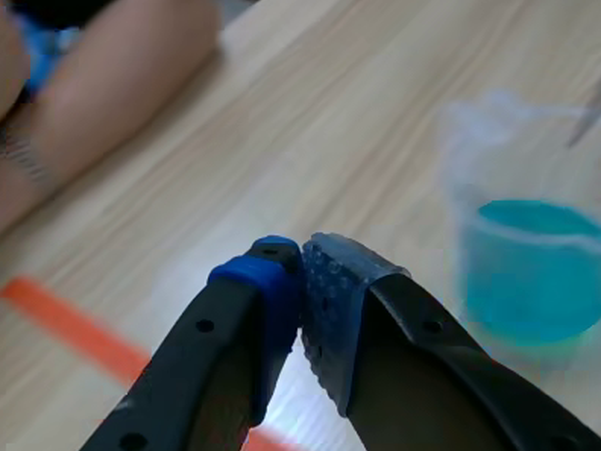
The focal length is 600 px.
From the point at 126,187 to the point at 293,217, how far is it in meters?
0.13

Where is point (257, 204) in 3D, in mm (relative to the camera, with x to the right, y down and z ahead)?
(-30, -14, 400)

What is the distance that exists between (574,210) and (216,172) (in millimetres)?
230

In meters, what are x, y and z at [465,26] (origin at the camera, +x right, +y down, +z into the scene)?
(0.141, -0.172, 0.530)

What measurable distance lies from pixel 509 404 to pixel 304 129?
0.39 meters

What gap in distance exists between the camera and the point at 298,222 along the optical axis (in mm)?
385

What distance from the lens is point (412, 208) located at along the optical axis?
1.266 ft

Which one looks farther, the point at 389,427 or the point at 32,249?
the point at 32,249

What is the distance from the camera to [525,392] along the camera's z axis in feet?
0.25

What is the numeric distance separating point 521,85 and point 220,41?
26.2 cm

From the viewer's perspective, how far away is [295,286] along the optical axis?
0.11m

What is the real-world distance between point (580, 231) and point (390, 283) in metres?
0.25

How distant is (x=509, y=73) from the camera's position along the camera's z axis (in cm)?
47.5

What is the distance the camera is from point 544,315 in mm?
285

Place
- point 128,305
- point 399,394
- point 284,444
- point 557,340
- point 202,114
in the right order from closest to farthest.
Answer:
1. point 399,394
2. point 284,444
3. point 557,340
4. point 128,305
5. point 202,114

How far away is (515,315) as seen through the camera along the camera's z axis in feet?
0.95

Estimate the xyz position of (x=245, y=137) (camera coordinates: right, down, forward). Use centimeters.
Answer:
(-4.2, -6.6, 45.0)

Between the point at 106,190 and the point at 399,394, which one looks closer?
the point at 399,394

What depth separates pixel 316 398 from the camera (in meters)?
0.30

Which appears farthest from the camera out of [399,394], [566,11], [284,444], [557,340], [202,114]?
[566,11]

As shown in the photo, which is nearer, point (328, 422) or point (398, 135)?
point (328, 422)

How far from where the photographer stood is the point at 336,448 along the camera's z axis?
0.925ft

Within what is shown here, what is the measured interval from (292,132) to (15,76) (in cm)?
19.5
